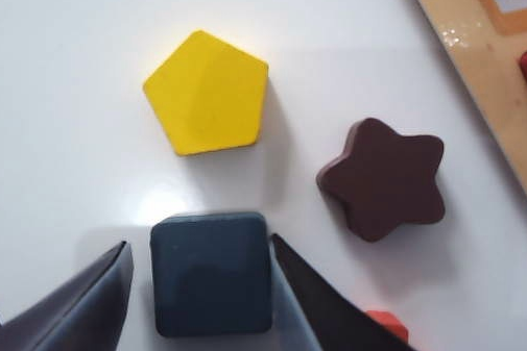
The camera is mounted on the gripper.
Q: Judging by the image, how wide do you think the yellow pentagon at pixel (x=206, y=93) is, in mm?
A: I'd estimate 34mm.
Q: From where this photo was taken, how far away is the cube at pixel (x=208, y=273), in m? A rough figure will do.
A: Approximately 0.13m.
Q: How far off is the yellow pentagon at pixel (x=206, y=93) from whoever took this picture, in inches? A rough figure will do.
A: Approximately 5in.
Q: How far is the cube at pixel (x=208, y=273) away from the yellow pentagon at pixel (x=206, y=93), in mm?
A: Around 50mm, point to point.
